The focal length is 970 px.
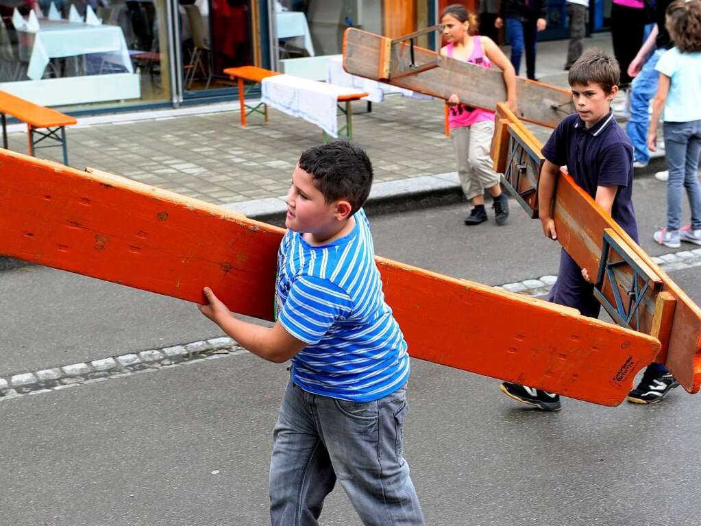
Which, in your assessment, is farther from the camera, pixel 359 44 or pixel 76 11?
pixel 76 11

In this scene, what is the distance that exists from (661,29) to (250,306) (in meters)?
7.92

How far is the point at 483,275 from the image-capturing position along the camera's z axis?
6883 mm

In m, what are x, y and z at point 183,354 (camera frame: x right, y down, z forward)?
(-0.97, 0.53, 5.60)

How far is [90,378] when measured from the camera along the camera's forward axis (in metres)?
5.25

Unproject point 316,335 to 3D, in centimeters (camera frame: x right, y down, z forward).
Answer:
(-9, 20, 266)

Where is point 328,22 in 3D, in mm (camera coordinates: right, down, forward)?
(-321, -3512, 14203)

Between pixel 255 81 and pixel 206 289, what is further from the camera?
pixel 255 81

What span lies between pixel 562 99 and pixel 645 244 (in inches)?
52.1

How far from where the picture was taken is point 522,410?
4.91m

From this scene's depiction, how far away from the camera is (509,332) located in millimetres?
3160

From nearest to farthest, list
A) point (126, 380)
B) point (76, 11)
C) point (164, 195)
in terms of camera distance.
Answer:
point (164, 195)
point (126, 380)
point (76, 11)

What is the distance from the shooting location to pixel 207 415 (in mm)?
4816

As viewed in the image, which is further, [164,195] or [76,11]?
[76,11]

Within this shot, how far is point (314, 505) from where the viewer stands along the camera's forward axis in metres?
3.09

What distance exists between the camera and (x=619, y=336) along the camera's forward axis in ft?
10.6

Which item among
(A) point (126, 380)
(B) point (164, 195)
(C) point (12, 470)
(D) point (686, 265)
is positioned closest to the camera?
(B) point (164, 195)

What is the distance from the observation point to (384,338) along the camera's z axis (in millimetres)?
2826

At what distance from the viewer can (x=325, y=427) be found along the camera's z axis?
291cm

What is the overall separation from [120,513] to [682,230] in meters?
5.35

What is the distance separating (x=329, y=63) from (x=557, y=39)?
748 cm

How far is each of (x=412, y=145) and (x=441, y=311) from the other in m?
7.93

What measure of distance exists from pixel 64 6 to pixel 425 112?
4838mm
